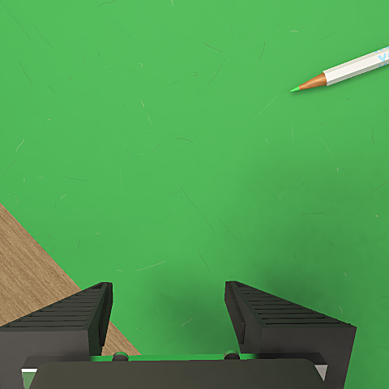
[request] Is the pencil at (365, 63) to the gripper's left or to its right? Tell me briefly.
[reply] Right, as far as I can tell.
[request] Report the pencil at (365, 63)'s offset above or below the gripper's aim line in the end effector's frame. Answer in a sentence.
[reply] Go 0.103 metres up.
